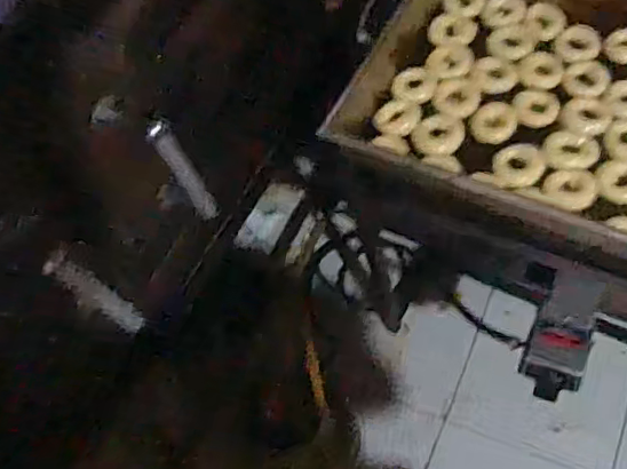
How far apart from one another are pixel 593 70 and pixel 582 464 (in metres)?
0.922

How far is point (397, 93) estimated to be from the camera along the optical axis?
1076 mm

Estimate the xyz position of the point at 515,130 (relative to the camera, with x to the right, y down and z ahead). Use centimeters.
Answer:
(32.0, -16.4, 99.2)

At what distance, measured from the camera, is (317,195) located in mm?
1709

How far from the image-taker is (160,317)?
1087 mm

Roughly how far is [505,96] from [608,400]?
2.819 ft

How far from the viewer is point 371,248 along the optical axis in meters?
1.633

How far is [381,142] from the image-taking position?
1013mm

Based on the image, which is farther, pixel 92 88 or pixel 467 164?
pixel 467 164

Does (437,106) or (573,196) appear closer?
(573,196)

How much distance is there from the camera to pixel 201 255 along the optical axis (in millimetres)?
1166

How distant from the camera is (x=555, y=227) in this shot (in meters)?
0.916

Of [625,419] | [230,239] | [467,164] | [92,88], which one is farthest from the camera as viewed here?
[625,419]

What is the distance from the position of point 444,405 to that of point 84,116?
3.521ft

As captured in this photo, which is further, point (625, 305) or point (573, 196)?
point (625, 305)

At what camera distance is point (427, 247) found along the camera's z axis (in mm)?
1607

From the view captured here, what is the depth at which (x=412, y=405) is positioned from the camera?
1598 millimetres

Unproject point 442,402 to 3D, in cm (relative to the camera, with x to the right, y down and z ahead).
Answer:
(31.5, 40.6, 155.7)

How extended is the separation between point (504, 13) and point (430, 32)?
0.135 metres

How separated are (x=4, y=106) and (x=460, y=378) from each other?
3.776 ft

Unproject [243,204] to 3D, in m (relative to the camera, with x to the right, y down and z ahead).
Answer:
(-0.125, -0.058, 1.272)

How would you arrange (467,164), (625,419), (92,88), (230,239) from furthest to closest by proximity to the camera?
(625,419)
(230,239)
(467,164)
(92,88)

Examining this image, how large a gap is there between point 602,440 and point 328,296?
0.755 meters
